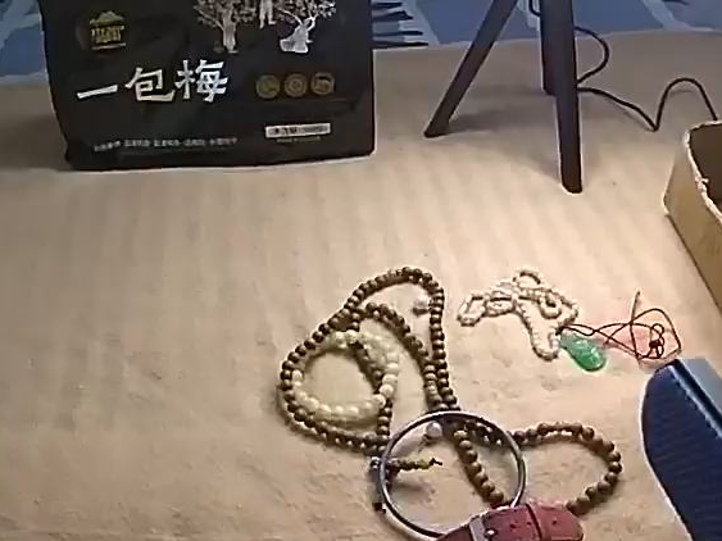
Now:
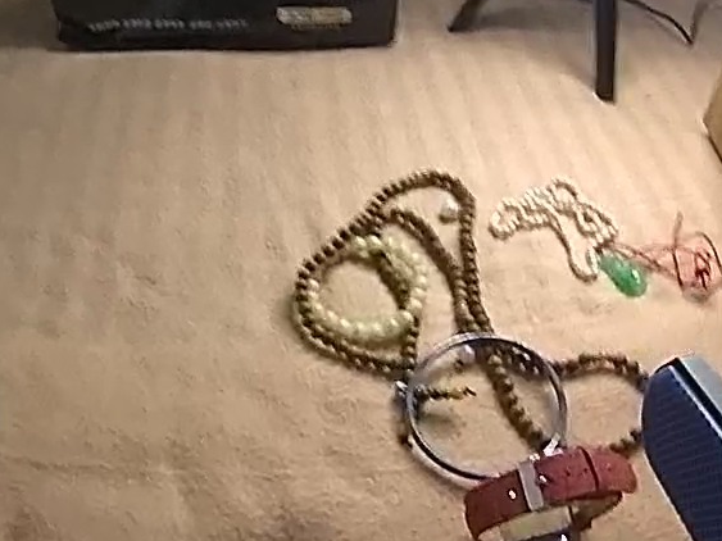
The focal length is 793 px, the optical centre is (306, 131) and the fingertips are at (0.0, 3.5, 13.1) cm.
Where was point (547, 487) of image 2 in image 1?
[494, 538]
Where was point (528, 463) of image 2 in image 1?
[478, 519]
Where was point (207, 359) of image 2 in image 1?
[204, 443]
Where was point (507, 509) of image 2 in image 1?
out of view
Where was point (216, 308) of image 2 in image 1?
[212, 398]
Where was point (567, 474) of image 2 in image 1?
[512, 527]
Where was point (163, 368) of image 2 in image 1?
[166, 452]
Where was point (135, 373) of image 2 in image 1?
[141, 457]
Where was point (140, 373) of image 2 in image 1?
[146, 457]
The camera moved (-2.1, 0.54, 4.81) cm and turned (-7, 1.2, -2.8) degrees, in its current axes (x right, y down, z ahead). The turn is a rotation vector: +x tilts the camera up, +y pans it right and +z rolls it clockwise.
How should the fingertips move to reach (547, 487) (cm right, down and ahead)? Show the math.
Match in image 1: (494, 538)
Lens distortion: significant, but it mostly cancels in the depth
With the camera's turn undone = (494, 538) rotated by (7, -1.2, 2.8) degrees = (450, 428)
Shift in x = 450 - 547 = -97 px
Pixels from centre = 450 - 306 = 144 px
Depth = (focal length · move right - pixels from centre · move ahead) / shift = (793 · (-2.1) - 144 · 4.81) / (-97) = (-1665.3 - 692.64) / (-97) = -2357.94 / (-97) = 24.3 cm
Right of the camera ≈ 8.3 cm
Down from the camera ≈ 12.2 cm
Offset = (right, down, depth) - fingertips = (8.3, 12.2, 24.3) - (0.0, 3.5, 13.1) = (8.3, 8.7, 11.2) cm
If I closed now, would that point be between the fingertips? no
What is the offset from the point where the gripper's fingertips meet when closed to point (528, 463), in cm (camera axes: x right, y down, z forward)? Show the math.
Match in image 1: (478, 519)
Lens distortion: significant, but it mostly cancels in the depth
With the camera's turn undone = (478, 519) rotated by (7, -1.2, 2.8) degrees = (437, 411)
Shift in x = 437 - 528 = -91 px
Pixels from centre = 437 - 306 = 131 px
Depth = (focal length · move right - pixels from centre · move ahead) / shift = (793 · (-2.1) - 131 · 4.81) / (-91) = (-1665.3 - 630.11) / (-91) = -2295.41 / (-91) = 25.2 cm
Right of the camera ≈ 7.8 cm
Down from the camera ≈ 11.7 cm
Offset = (right, down, depth) - fingertips = (7.8, 11.7, 25.2) - (0.0, 3.5, 13.1) = (7.8, 8.2, 12.1) cm
If I closed now, would that point be between the fingertips? no
